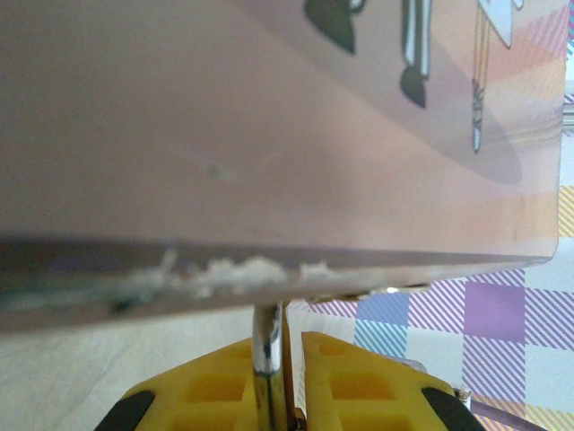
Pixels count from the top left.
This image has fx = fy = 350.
From where this photo was taken, how far away is the spot at (372, 366)?
About 7.0 cm
From where this photo was taken, how far away is the spot at (303, 324)?
About 56.8 cm
From where this photo was taken, how far away is the spot at (312, 347)?
About 7.9 cm
